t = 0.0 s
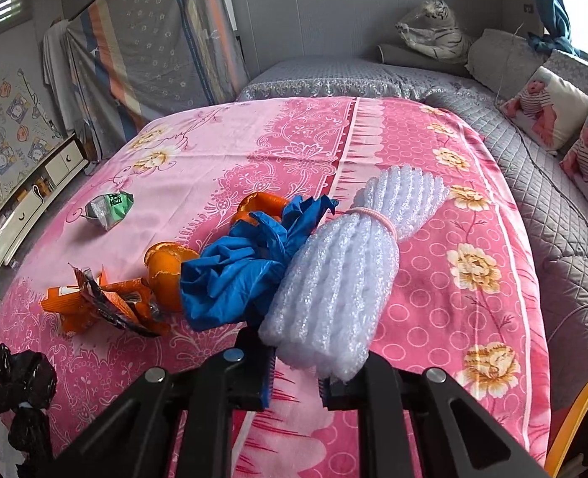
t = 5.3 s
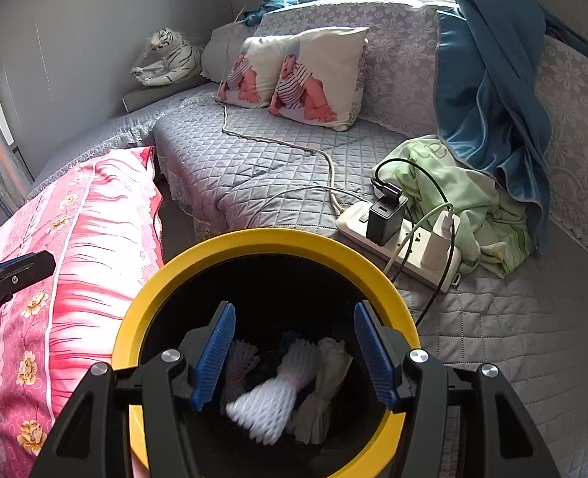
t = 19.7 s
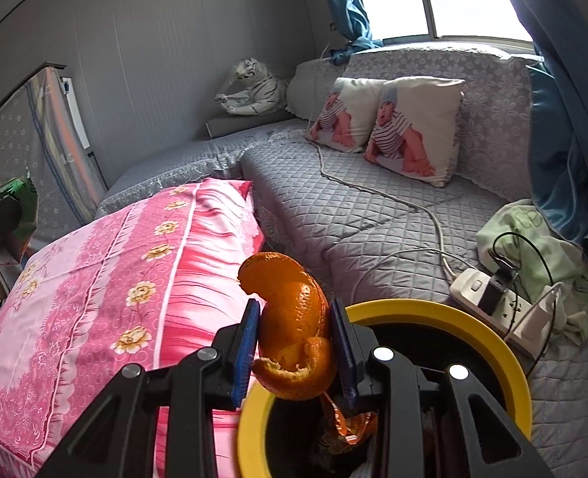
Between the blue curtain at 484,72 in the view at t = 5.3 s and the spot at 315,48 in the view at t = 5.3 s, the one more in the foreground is the blue curtain at 484,72 in the view at t = 5.3 s.
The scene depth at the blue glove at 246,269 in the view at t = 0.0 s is 9.6 cm.
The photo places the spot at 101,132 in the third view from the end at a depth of 183.7 cm.
